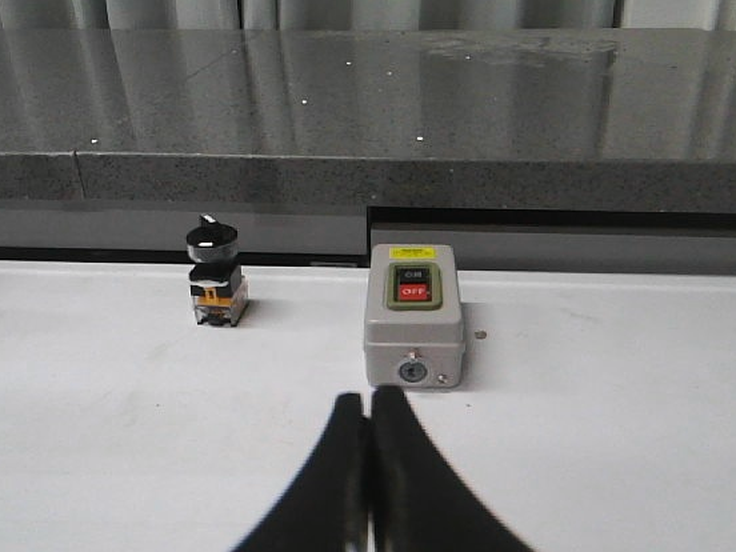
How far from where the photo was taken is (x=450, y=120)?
0.573 metres

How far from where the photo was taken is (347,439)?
9.3 centimetres

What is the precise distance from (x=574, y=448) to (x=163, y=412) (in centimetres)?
23.3

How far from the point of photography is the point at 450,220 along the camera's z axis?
1.723ft

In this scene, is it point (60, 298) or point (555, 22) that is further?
point (555, 22)

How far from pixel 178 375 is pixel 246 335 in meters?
0.057

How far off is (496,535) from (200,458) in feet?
1.023

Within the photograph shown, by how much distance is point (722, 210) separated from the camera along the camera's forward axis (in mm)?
481

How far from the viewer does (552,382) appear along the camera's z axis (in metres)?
0.408

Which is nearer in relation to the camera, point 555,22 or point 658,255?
point 658,255

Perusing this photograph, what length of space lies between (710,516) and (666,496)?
2.0cm

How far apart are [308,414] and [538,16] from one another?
88.8 cm

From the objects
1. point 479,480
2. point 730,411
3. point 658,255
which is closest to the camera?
point 479,480

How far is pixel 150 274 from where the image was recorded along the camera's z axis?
1.751ft

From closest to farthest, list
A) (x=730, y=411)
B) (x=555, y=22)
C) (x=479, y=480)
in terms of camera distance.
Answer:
(x=479, y=480)
(x=730, y=411)
(x=555, y=22)

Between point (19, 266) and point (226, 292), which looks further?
point (19, 266)

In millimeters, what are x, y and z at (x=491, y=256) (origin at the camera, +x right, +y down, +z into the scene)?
(100, -16, 532)

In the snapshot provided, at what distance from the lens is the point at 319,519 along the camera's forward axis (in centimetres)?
7.4

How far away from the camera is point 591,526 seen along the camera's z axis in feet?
1.033

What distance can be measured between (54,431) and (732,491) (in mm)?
360

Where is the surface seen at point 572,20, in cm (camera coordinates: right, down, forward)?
(32.8, -40.9, 105.2)

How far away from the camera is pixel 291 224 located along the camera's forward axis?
530 mm

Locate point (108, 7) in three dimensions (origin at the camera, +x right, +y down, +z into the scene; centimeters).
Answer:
(-41.9, -43.4, 105.6)
